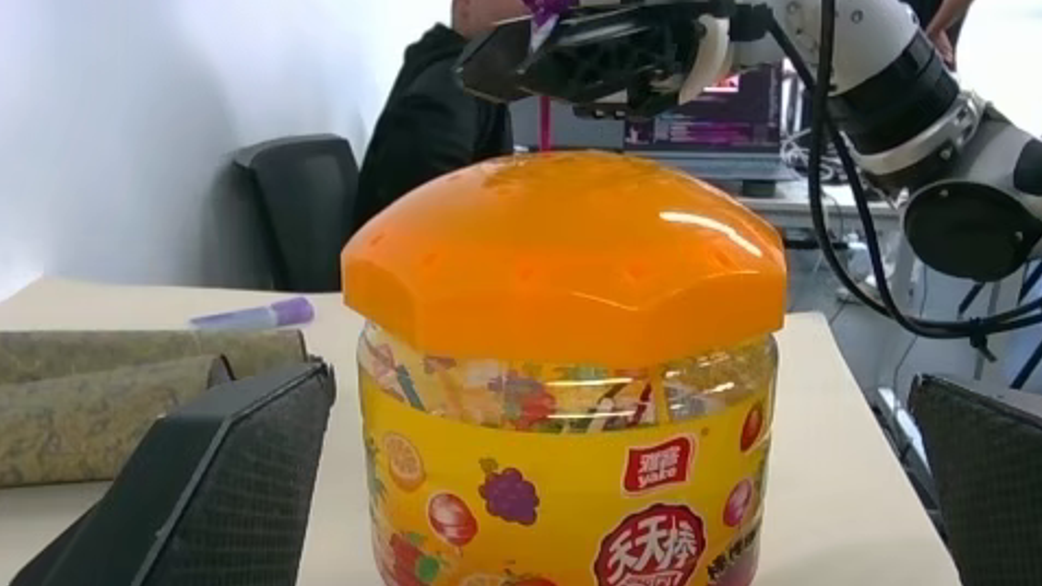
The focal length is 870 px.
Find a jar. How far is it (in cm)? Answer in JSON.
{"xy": [575, 309], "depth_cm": 20.2}
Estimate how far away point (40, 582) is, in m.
0.060
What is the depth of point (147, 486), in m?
0.067
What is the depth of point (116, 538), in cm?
6.2
